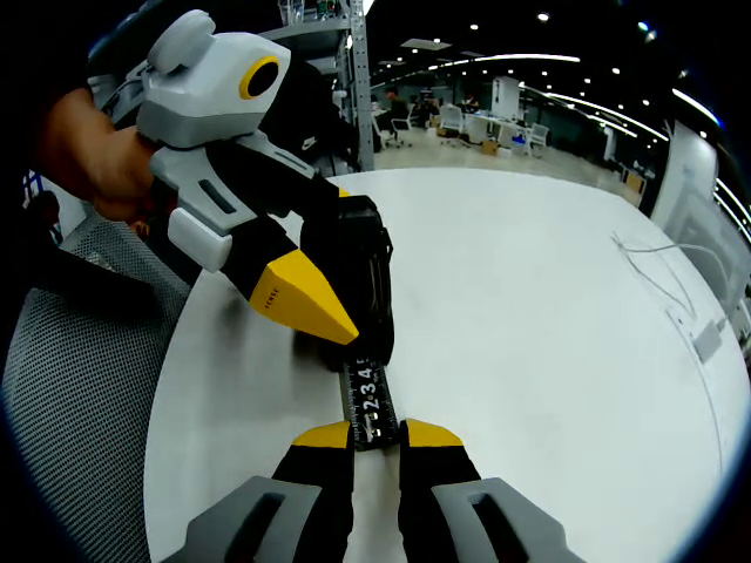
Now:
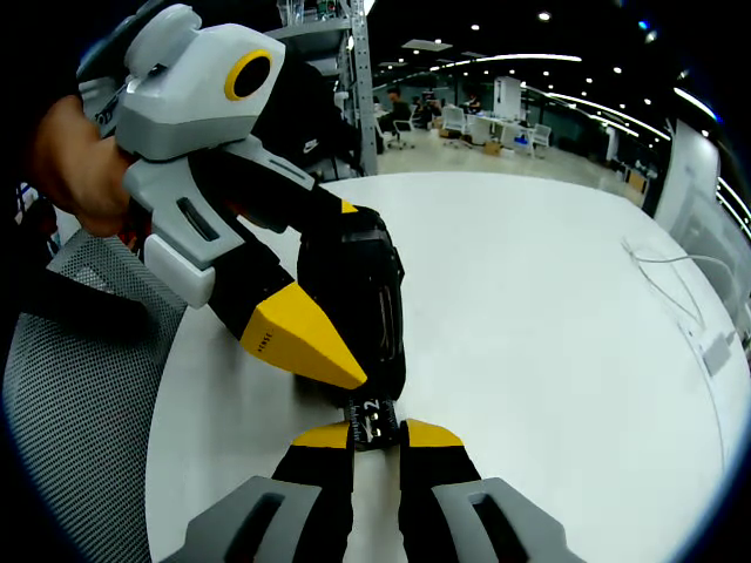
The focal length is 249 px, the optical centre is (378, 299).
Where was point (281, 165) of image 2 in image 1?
[285, 157]
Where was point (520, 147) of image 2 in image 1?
[517, 146]
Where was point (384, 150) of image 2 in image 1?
[381, 148]
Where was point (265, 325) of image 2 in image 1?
[274, 281]
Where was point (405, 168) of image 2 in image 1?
[402, 166]
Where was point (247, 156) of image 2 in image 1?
[255, 148]
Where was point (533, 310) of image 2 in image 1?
[520, 292]
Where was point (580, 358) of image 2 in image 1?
[567, 337]
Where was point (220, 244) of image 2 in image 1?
[236, 216]
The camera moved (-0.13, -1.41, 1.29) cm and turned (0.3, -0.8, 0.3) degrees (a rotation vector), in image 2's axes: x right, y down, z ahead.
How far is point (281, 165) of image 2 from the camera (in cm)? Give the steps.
Same point in image 1: (285, 157)
Lens distortion: too large to triangulate
Depth ≈ 13.1 cm
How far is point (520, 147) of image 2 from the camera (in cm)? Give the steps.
Same point in image 1: (517, 146)
Lens distortion: too large to triangulate
Depth ≈ 320.2 cm
